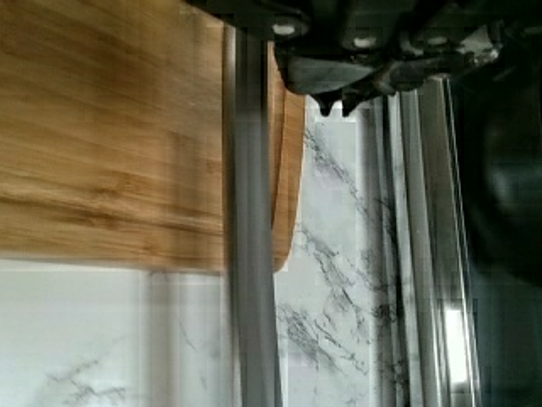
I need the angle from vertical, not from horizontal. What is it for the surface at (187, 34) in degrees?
89°
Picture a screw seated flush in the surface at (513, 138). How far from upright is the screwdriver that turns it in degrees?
78°
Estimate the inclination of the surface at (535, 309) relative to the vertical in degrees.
85°
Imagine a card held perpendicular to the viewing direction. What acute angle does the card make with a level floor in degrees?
48°
